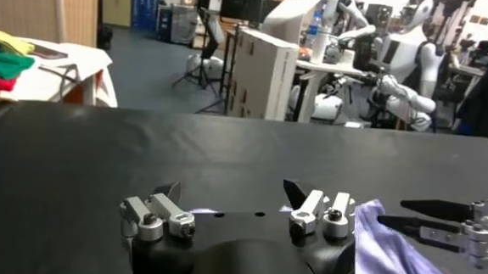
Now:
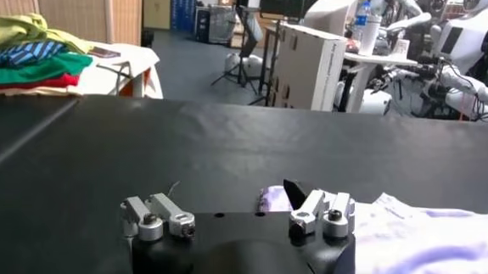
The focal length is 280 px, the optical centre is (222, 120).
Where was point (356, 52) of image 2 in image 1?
[308, 60]
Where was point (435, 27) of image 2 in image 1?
[378, 39]
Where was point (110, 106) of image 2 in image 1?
[48, 114]
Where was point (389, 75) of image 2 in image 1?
[339, 81]
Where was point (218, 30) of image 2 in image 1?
[180, 29]
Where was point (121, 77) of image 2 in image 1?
[66, 81]
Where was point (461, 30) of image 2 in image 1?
[398, 43]
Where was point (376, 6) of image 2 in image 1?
[328, 16]
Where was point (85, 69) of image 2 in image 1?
[24, 71]
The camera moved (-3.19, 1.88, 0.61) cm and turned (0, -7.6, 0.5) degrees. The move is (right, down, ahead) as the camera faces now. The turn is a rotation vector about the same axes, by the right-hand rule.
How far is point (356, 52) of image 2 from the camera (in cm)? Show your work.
Match in image 1: (308, 60)
Lens distortion: small
With the camera's turn undone = (308, 60) rotated by (0, 7.6, -0.5) degrees = (350, 56)
Shift in x = 350 − 356 = -6 px, too small to triangulate
Estimated depth ≈ 143.1 cm
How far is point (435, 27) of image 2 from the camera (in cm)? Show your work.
Match in image 1: (378, 39)
Lens distortion: small
With the camera's turn undone = (378, 39) rotated by (0, 7.6, -0.5) degrees = (430, 30)
Shift in x = 430 − 435 = -5 px, too small to triangulate
Estimated depth ≈ 188.1 cm
